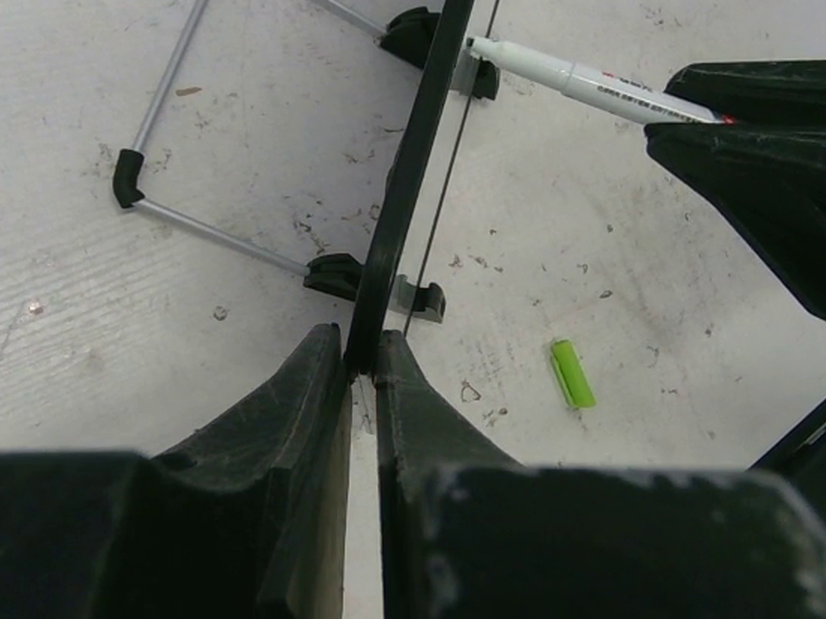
sideways move needed to align with the loose green cap located at column 570, row 373?
114 millimeters to the right

